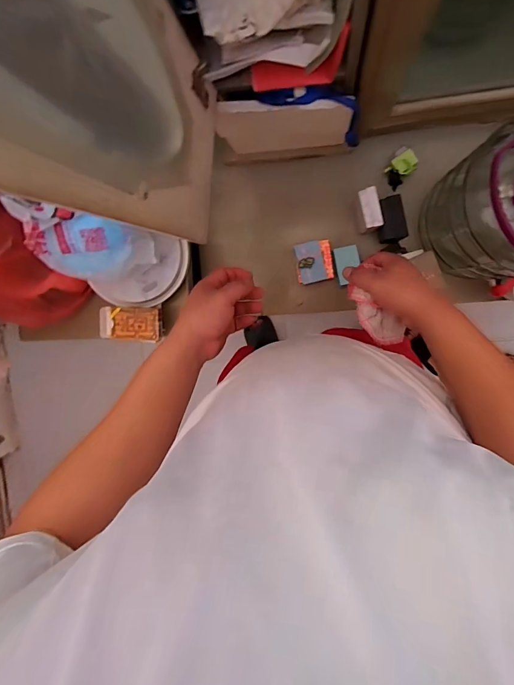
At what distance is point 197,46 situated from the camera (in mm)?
427

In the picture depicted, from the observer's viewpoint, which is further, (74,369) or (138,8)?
(74,369)

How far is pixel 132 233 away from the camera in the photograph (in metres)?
0.540

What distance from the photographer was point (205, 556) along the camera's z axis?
192mm

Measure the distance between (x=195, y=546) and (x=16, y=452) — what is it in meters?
1.686

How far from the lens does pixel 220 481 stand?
0.237m

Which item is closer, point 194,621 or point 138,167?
point 194,621

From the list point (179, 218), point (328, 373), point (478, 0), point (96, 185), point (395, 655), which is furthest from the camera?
point (478, 0)

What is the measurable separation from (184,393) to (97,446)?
9.7 cm

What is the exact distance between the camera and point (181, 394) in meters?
0.428

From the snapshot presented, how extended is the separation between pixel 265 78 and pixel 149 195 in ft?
0.943

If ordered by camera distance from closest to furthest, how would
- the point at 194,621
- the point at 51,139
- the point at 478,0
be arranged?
the point at 194,621
the point at 51,139
the point at 478,0

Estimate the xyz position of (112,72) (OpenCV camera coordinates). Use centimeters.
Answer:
(-10.6, -20.4, 27.2)

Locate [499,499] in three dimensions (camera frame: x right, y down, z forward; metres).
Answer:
(0.135, 0.086, 0.194)

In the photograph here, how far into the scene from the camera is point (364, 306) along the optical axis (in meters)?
0.476

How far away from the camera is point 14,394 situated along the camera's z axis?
146.0 cm

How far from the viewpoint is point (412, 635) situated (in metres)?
0.141

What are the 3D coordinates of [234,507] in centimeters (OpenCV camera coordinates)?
(-1.1, 9.2, 21.6)

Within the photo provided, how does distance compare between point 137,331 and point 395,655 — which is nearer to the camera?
point 395,655

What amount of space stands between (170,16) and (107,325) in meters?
0.485

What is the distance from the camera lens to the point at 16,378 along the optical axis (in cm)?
143.6

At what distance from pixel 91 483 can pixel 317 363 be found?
0.784 feet

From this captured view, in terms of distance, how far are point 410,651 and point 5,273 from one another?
0.651 m
